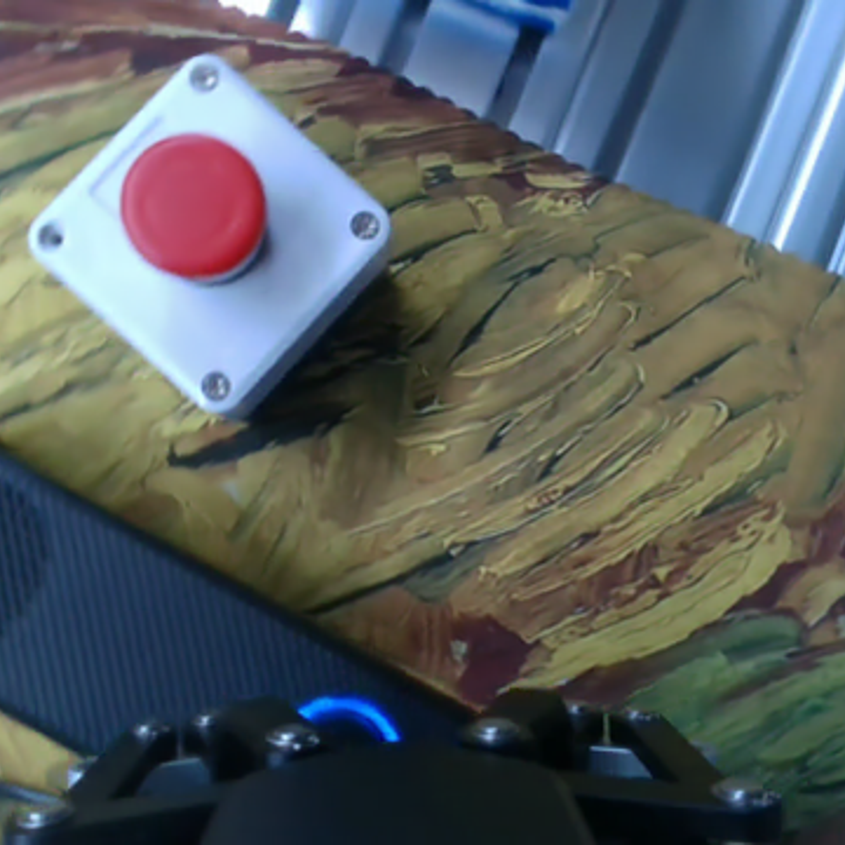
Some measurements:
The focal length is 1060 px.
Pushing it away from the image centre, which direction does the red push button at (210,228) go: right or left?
Left.
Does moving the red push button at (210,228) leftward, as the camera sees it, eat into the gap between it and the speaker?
Yes.
